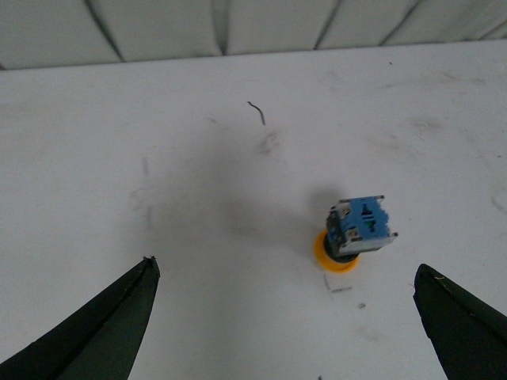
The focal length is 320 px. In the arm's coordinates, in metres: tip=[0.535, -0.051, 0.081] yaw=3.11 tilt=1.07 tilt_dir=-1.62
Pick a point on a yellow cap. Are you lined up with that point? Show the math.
Yellow cap: pixel (331, 265)
Where the gripper would land, going straight down: (252, 332)
Error right in the picture ≈ 0.062 m
Error up in the picture ≈ 0.051 m
Picture right, in the arm's axes = (cos(yaw), sin(yaw)) = (cos(3.11), sin(3.11)) = (-1.000, 0.032)
Picture up, in the arm's axes = (-sin(yaw), cos(yaw)) = (-0.032, -1.000)
Move = error right × picture right + error up × picture up = 0.062 × (-1.000, 0.032) + 0.051 × (-0.032, -1.000) = (-0.064, -0.049) m
Target = tip + move = (0.535, -0.051) + (-0.064, -0.049) = (0.471, -0.100) m
Length of the move = √((-0.064)² + (-0.049)²) = 0.081 m
Lined up (within 0.02 m)? 0.081 ≥ 0.02, so no
